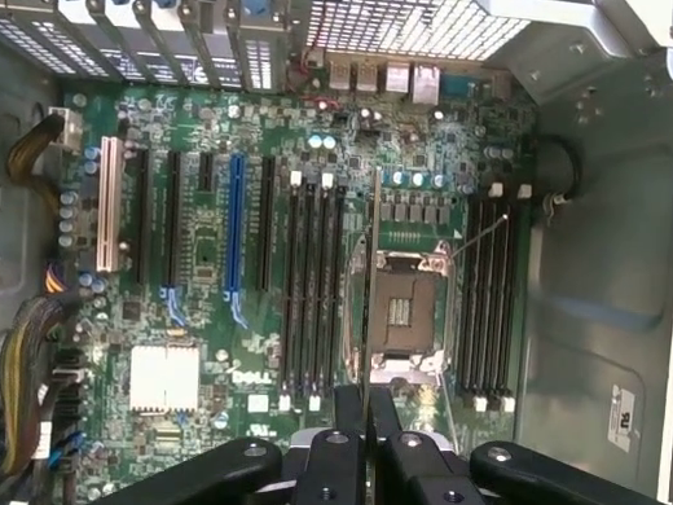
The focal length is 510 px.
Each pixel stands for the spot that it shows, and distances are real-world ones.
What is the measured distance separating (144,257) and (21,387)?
0.110 metres

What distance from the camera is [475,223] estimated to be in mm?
364

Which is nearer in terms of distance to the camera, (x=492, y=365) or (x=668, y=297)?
(x=668, y=297)

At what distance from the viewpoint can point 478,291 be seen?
0.367m

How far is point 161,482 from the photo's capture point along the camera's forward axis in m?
0.089

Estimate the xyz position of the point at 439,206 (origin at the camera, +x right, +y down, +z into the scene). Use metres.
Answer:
(0.072, -0.032, 0.360)

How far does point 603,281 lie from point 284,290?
0.640 ft

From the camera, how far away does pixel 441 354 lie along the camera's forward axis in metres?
0.367

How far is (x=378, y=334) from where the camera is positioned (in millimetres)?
360

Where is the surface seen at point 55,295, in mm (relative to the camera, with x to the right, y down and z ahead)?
(-153, 24, 270)

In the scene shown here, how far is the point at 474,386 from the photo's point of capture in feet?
1.213

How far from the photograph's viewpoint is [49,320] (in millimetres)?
263

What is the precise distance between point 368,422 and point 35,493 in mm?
267

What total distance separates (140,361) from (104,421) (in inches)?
1.95

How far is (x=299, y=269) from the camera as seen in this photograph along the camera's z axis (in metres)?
0.349

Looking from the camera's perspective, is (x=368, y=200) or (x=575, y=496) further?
(x=368, y=200)

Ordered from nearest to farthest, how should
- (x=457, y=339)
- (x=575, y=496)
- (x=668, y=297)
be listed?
(x=575, y=496) < (x=668, y=297) < (x=457, y=339)

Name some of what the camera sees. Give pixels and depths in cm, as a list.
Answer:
- CPU socket (404, 312): 36.2 cm
- motherboard (205, 333): 34.5 cm
